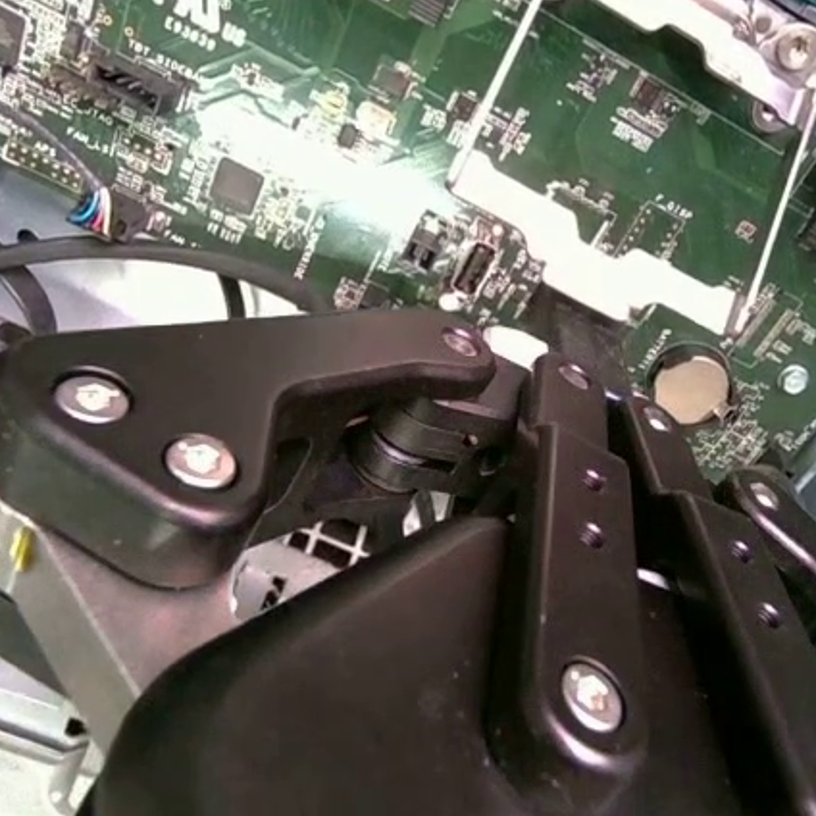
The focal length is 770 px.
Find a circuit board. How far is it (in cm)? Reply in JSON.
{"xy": [314, 141], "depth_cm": 17.5}
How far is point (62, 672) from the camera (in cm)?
6.8
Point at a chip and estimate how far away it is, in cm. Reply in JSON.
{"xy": [233, 185], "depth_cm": 18.1}
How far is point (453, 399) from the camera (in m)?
0.115
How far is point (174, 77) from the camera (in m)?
0.169
